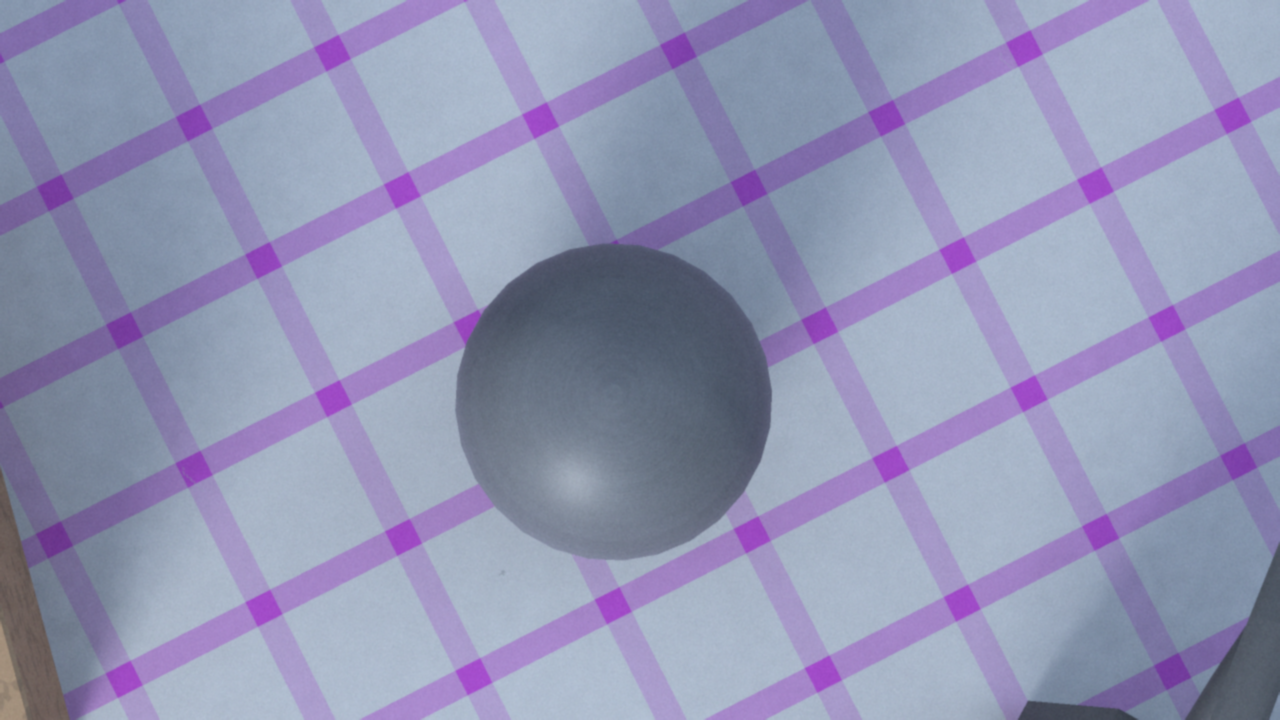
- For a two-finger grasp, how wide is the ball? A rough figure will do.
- 6 centimetres
